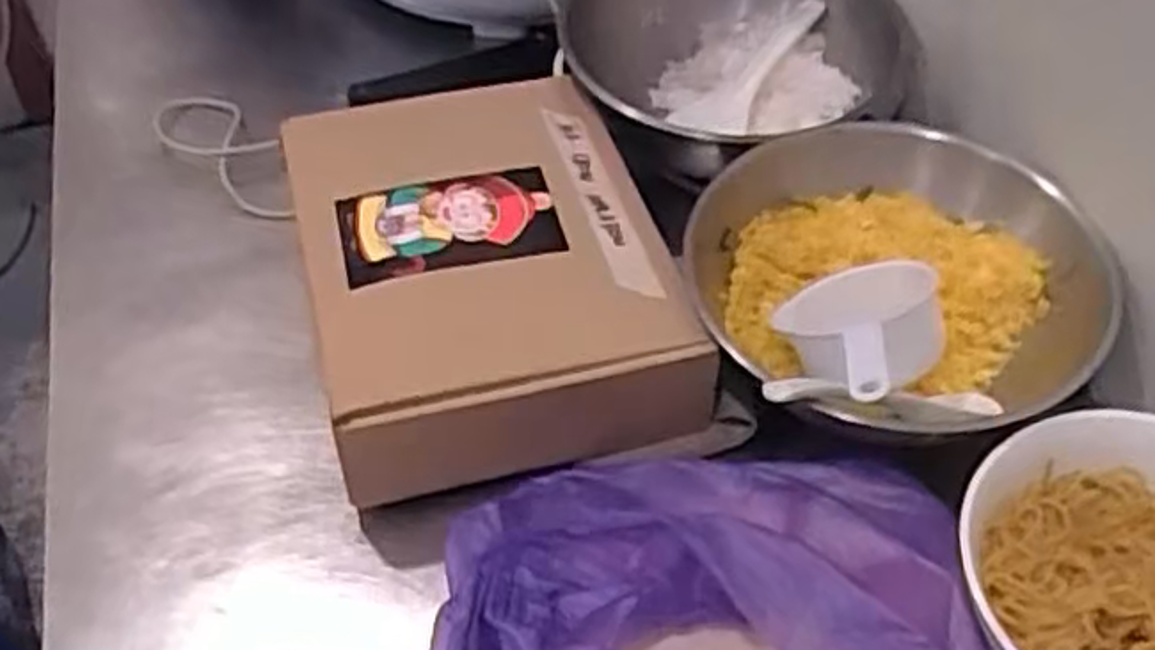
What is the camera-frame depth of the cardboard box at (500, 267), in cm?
70.5
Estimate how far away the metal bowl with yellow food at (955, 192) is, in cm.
66.6
